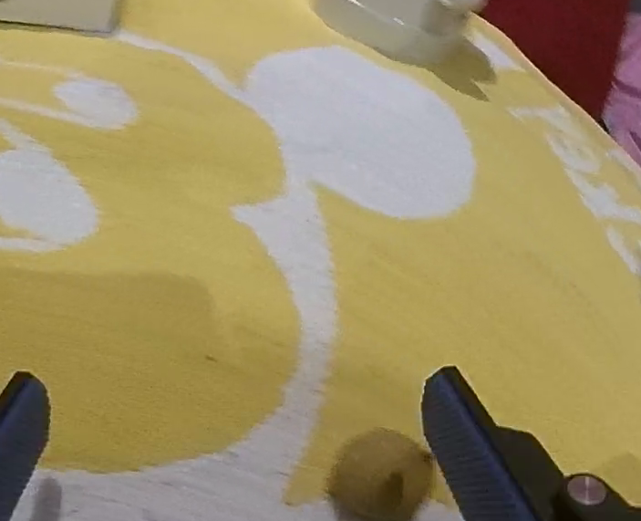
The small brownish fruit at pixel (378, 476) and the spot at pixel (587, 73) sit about 1231 mm from each other.
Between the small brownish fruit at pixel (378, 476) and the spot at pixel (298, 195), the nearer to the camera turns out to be the small brownish fruit at pixel (378, 476).
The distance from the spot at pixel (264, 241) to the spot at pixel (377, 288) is 47 mm.
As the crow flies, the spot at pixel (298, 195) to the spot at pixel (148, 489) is 142 mm.
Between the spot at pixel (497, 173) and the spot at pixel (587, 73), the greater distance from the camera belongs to the spot at pixel (587, 73).
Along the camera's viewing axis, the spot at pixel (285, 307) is 198 mm out.
